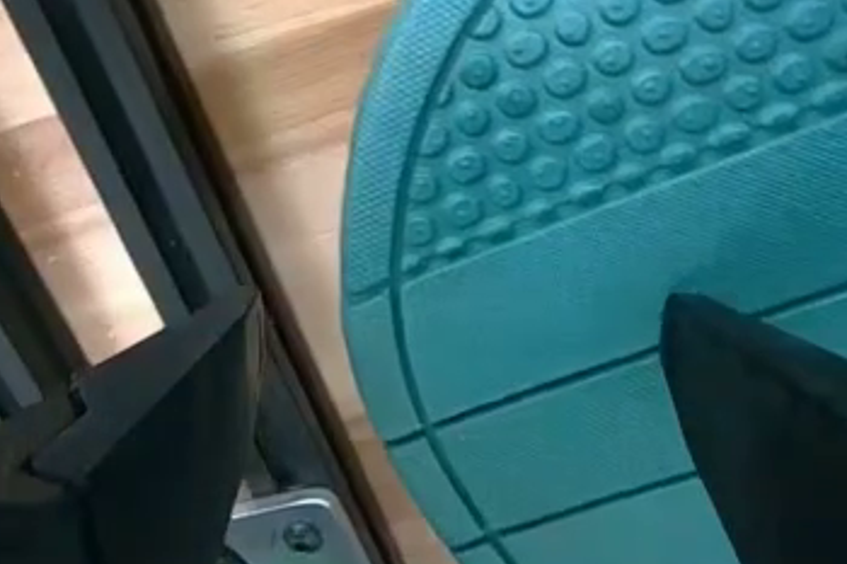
1. A hand reaching in from which edge of the photo is more likely to knock the green slide, left or right?
right
2. Laying a cloth over one half of the frame, left or right, which half leaves the green slide uncovered?
left
